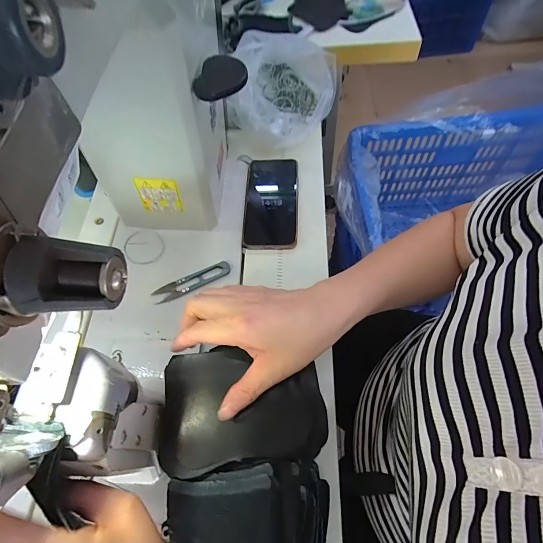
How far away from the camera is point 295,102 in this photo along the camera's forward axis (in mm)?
550

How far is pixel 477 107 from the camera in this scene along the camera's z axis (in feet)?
2.500

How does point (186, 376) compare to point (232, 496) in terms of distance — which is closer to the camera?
point (232, 496)

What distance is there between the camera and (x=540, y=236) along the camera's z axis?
8.52 inches

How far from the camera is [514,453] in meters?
0.176

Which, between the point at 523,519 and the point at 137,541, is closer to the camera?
the point at 523,519

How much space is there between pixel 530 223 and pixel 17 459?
1.068 feet

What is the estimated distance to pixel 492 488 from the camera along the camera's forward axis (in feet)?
0.583

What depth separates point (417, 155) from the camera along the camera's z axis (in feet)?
2.855

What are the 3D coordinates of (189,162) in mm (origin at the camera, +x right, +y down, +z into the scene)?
(-89, -118, 353)

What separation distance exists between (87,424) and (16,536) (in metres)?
0.054

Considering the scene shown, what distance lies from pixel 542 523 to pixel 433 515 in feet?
0.187

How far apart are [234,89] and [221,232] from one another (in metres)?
0.210

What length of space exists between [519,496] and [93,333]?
1.311 ft

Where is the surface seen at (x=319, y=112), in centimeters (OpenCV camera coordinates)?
(8.1, -26.9, 55.5)

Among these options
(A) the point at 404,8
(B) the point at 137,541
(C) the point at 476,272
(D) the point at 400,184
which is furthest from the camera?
(D) the point at 400,184

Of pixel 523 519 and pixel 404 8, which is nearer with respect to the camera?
pixel 523 519

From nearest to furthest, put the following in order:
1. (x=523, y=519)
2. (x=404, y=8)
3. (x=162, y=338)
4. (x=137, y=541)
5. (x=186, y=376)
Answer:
(x=523, y=519) → (x=137, y=541) → (x=186, y=376) → (x=162, y=338) → (x=404, y=8)

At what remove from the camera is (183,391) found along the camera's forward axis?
0.301 meters

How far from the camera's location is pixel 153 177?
0.372 metres

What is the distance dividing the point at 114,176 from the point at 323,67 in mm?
389

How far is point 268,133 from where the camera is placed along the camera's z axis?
1.623 ft

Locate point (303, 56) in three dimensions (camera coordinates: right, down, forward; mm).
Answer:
(51, -351, 534)
